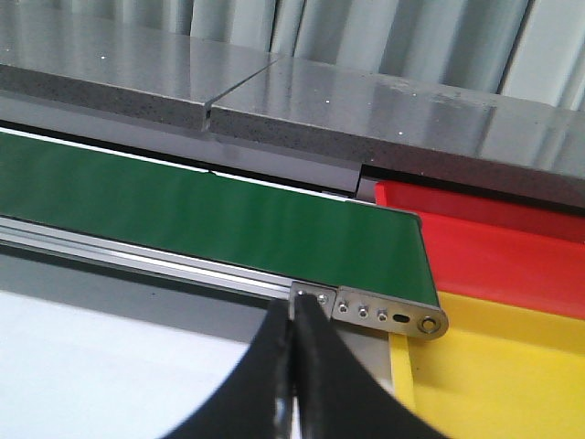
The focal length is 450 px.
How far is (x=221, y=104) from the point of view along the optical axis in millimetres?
625

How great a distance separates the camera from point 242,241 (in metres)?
0.36

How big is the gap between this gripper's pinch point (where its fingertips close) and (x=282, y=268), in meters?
0.22

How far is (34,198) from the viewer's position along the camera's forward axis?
0.37 m

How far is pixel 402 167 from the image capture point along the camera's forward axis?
0.60 metres

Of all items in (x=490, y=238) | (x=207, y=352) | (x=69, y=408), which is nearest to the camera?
(x=69, y=408)

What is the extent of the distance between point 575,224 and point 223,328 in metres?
0.50

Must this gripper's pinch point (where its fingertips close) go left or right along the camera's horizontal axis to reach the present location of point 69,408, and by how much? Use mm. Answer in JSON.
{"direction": "left", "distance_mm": 142}

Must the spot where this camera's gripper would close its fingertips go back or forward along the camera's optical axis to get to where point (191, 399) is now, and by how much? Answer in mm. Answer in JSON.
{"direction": "forward", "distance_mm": 190}

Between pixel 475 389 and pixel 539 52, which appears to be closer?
pixel 475 389

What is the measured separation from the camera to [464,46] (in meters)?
1.17

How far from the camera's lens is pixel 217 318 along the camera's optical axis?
1.247 feet

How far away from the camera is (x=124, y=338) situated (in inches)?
13.58

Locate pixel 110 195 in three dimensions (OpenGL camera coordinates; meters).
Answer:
(-0.157, 0.012, -0.396)

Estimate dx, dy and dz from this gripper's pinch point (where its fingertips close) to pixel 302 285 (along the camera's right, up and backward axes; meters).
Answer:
(0.006, -0.024, -0.212)

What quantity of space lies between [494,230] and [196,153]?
1.417ft

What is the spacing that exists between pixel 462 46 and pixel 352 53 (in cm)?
28.0

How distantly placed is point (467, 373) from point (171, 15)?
1.18m

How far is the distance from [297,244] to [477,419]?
0.18 m

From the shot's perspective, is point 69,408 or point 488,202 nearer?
point 69,408

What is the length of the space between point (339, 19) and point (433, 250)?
0.87m

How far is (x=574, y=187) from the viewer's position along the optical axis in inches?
22.65

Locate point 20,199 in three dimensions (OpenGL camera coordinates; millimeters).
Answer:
(-216, 7, -365)

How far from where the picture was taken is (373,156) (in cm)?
60.3

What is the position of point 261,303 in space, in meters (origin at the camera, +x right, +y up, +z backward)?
(-0.025, -0.084, -0.400)

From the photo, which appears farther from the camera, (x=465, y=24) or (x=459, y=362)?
(x=465, y=24)

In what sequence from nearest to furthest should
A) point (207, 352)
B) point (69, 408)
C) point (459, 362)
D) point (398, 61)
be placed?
point (69, 408)
point (207, 352)
point (459, 362)
point (398, 61)
